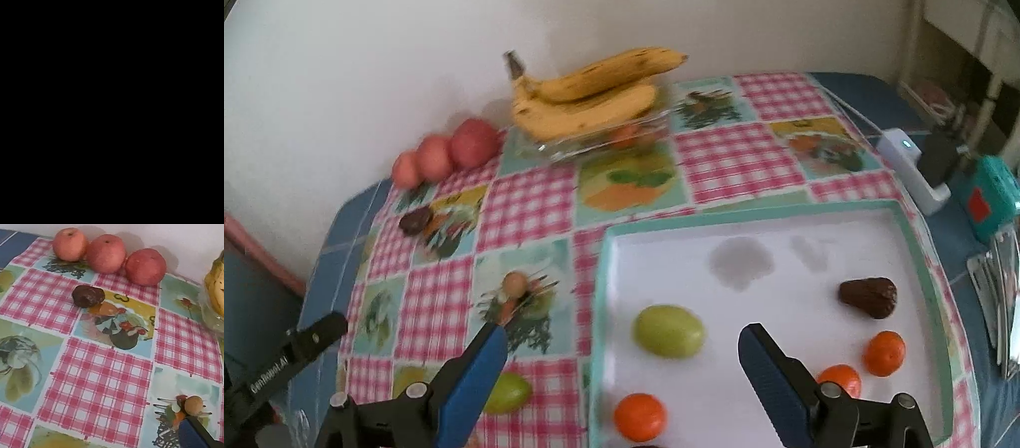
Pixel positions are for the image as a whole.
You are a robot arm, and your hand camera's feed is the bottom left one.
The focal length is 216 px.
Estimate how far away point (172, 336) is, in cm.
32.6
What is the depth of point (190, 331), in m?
0.34
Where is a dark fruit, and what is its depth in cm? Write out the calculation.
Position in the image: (88, 296)
Endpoints: (88, 285), (88, 308)
Size in pixels = 308 - 285 = 23 px
True size ≈ 3.5 cm
Distance from the camera = focal length * true size / size in pixels = 216 * 3.5 / 23 = 32.9 cm
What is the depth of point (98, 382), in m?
0.27
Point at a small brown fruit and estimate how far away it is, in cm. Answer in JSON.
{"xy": [193, 405], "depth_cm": 24.9}
